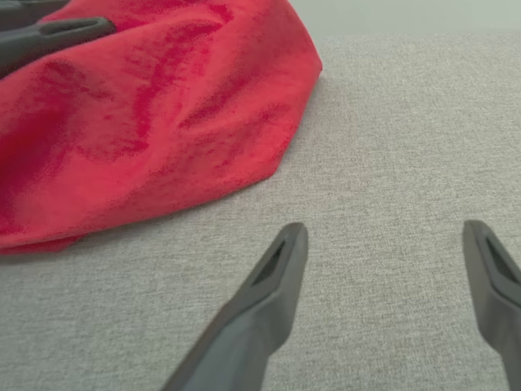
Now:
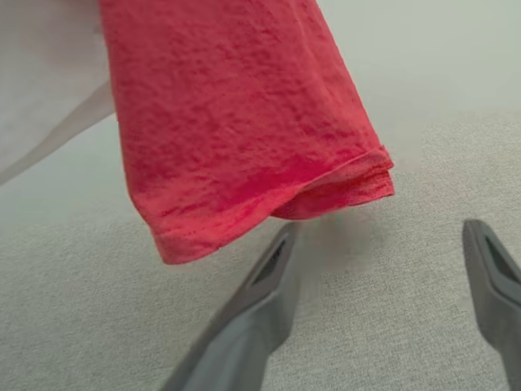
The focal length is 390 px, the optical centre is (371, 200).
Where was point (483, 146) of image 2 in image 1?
out of view
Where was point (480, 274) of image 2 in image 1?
on the gripper
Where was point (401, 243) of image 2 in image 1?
[421, 188]
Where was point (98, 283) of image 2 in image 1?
hidden
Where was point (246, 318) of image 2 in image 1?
on the gripper
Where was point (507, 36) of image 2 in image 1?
out of view
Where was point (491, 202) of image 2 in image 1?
out of view
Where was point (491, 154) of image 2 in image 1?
out of view
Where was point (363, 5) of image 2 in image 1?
out of view
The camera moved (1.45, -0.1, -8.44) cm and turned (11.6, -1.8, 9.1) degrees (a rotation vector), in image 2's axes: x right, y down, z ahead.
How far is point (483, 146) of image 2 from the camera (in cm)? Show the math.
In image 1: out of view, so can't triangulate
Depth by eye ≈ 43.7 cm
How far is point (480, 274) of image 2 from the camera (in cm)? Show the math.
In image 1: it moves with the camera, so can't triangulate
Depth by eye ≈ 9.0 cm
